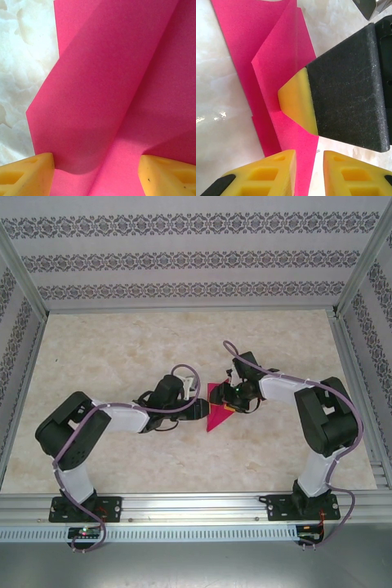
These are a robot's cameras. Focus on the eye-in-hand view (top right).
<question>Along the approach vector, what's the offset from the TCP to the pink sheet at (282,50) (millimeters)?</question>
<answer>The pink sheet at (282,50) is 85 millimeters ahead.</answer>
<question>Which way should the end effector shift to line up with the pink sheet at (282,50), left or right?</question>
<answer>I'm going with left.</answer>
